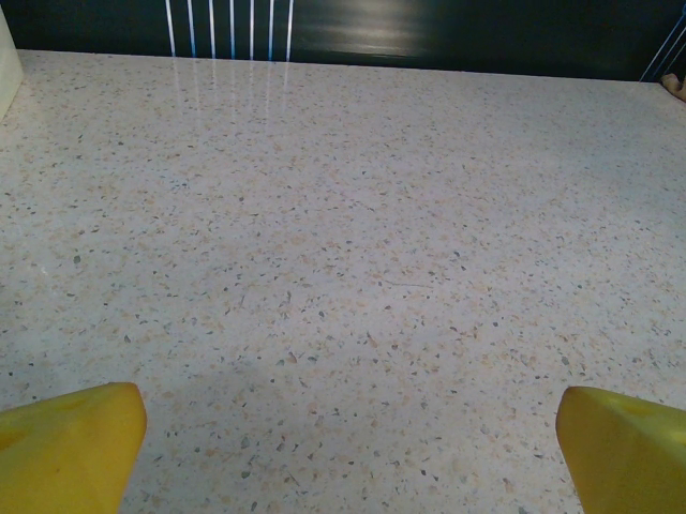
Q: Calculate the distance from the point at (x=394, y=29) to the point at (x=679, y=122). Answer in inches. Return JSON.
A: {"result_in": 13.5}
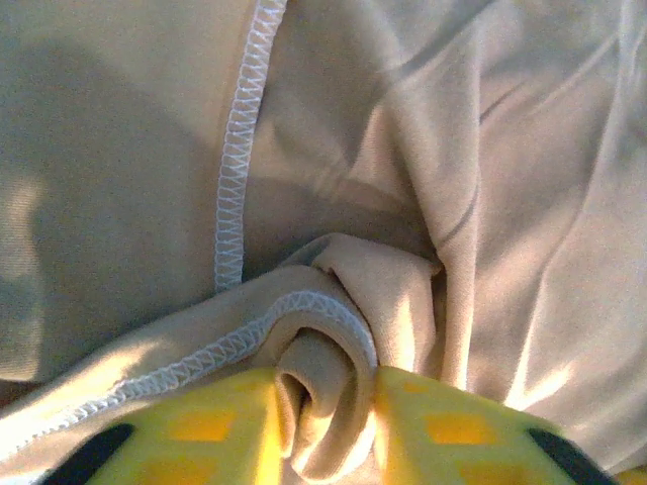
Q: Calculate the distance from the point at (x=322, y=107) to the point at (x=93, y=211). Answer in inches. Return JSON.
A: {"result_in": 2.8}
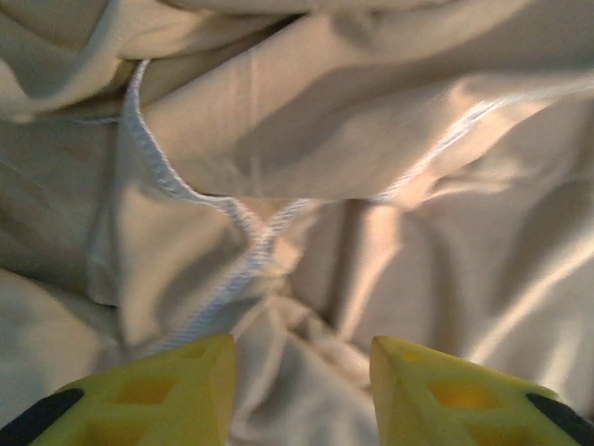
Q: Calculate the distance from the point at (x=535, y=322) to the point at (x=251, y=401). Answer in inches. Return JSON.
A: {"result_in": 4.4}
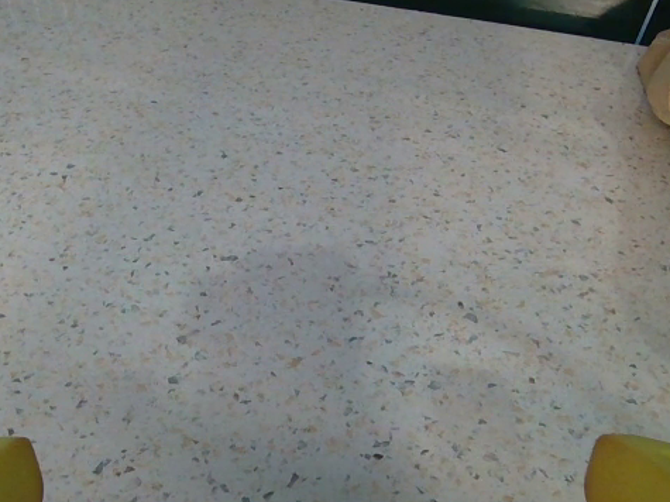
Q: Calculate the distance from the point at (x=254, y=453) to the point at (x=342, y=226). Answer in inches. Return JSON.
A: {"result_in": 4.4}
